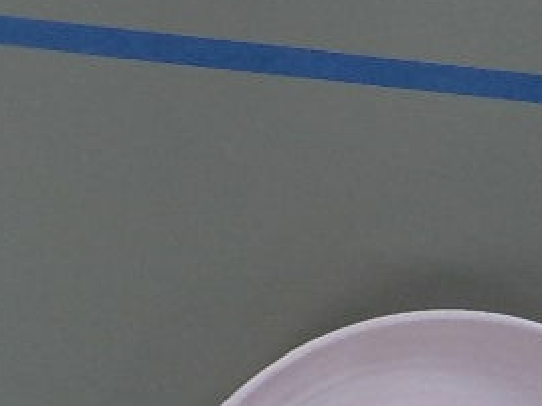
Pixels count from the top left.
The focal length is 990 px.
Pixel (158, 237) — depth? In centimeters, please. Digits only. -> 33.3
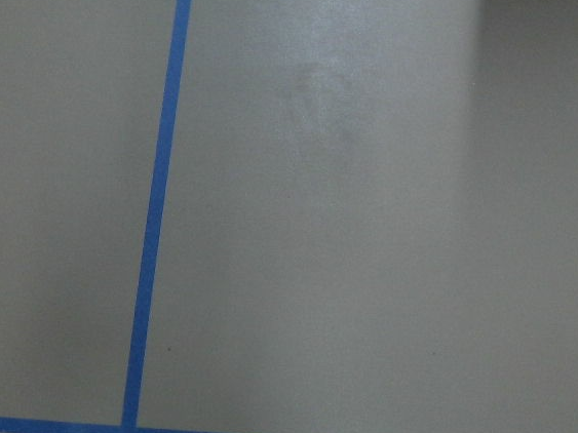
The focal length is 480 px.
Pixel (294, 54) — depth? In centimeters, please. Digits only. -> 34.2
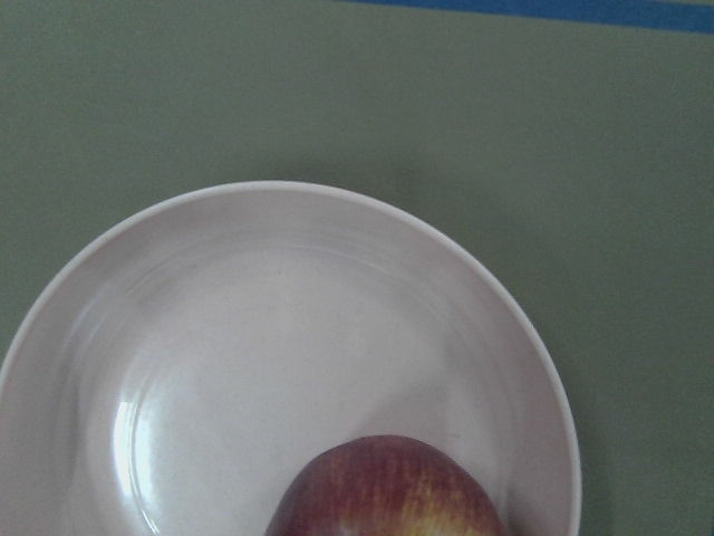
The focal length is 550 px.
Pixel (47, 79) — depth? In centimeters, please. Digits only. -> 20.5
